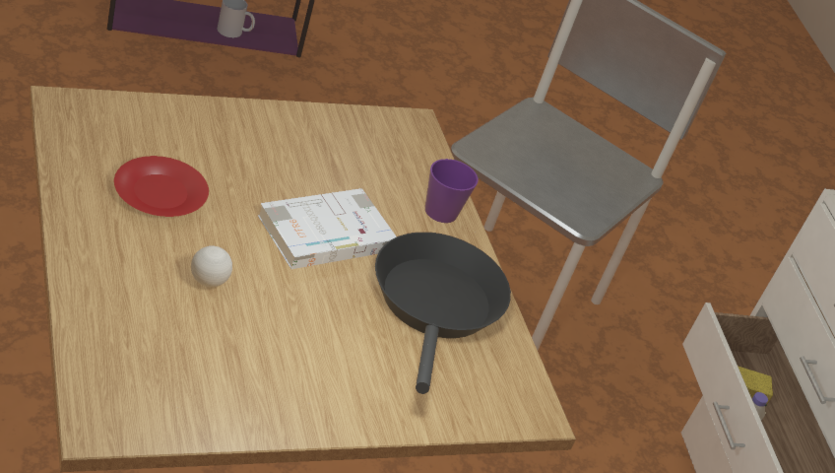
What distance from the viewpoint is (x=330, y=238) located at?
225.5cm

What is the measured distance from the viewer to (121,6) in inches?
163.74

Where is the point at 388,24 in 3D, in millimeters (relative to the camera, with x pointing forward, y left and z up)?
(4518, 100, 731)

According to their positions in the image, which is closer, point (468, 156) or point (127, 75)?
point (468, 156)

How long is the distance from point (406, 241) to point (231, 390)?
467mm

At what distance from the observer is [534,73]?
4524 mm

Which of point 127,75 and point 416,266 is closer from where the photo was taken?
point 416,266

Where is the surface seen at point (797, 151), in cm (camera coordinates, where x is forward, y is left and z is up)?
(459.2, -132.9, 29.8)

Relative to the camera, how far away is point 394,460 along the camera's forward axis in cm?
304.8

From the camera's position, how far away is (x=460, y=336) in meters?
2.19

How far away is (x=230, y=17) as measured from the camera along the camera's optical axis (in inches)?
162.96

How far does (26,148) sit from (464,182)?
5.244ft

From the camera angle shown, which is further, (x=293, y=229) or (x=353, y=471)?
(x=353, y=471)

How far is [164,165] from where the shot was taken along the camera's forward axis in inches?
91.16

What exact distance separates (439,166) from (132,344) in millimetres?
697

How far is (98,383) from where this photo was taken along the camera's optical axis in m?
1.92

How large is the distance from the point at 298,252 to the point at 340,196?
0.18 metres
